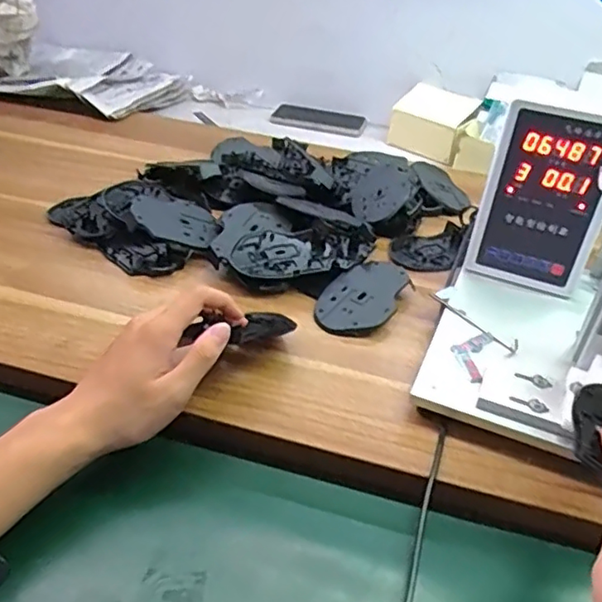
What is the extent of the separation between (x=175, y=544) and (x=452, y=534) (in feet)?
0.627

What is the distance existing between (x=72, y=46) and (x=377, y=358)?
99.9 cm

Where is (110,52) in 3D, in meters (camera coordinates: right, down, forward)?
(-0.373, -0.487, 1.166)

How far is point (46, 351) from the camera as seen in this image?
19.93 inches

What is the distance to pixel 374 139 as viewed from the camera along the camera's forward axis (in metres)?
1.082

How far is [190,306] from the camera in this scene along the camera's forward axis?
0.433 metres

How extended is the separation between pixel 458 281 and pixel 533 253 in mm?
75

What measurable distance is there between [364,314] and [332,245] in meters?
0.093

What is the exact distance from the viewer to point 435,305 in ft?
1.943

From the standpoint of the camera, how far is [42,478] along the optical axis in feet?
1.256

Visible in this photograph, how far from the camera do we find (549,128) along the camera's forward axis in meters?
0.519

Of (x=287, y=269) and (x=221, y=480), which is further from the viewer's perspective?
(x=287, y=269)

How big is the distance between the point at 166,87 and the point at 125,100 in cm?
14.4

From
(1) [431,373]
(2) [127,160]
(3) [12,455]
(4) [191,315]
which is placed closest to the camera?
(3) [12,455]

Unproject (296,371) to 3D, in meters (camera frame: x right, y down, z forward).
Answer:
(-0.004, 0.060, 0.506)

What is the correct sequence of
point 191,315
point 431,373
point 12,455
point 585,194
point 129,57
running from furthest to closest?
point 129,57 > point 585,194 > point 431,373 > point 191,315 > point 12,455

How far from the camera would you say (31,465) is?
379mm

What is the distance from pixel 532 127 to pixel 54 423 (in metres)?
0.456

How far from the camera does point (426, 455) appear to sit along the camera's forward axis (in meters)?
0.447

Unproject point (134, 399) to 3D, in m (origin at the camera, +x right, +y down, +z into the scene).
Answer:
(-0.113, 0.067, 0.403)

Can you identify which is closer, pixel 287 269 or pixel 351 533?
pixel 351 533

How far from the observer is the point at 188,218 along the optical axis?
0.658m

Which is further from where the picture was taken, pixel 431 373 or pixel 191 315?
pixel 431 373
